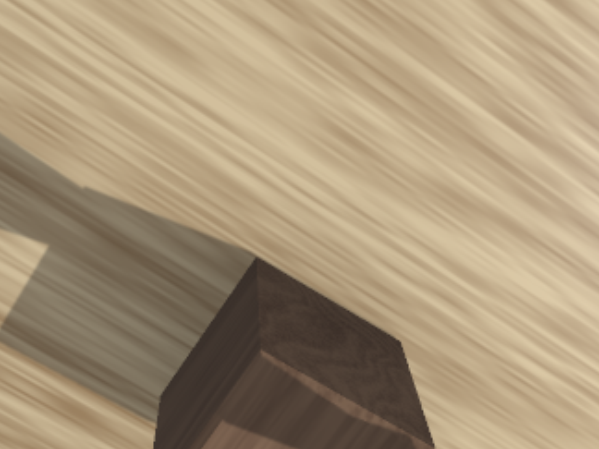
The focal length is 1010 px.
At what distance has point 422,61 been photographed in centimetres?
20.7

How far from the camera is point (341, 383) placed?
186mm

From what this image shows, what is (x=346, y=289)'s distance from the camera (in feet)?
0.73

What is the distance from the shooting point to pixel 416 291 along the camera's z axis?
8.84 inches

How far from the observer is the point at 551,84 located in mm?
210

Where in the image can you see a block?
[285,431]

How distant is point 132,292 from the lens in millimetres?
221

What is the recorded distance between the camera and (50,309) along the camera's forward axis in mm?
221
